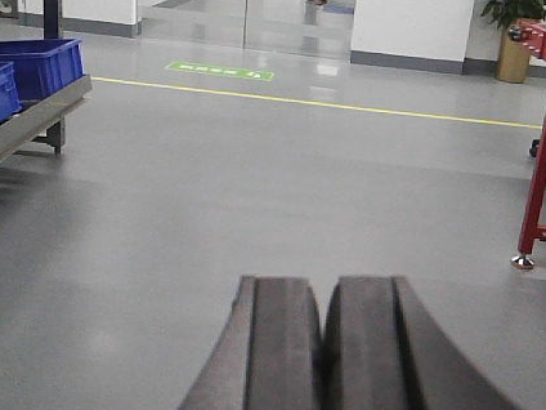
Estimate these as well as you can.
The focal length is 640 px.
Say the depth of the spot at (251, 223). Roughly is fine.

About 233 cm.

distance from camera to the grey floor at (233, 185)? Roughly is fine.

About 264 cm.

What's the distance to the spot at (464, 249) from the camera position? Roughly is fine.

225 cm from the camera.

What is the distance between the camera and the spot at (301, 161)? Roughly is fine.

Somewhere near 296 cm.

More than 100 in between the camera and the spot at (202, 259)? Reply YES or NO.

NO

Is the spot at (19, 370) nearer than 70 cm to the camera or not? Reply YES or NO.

NO

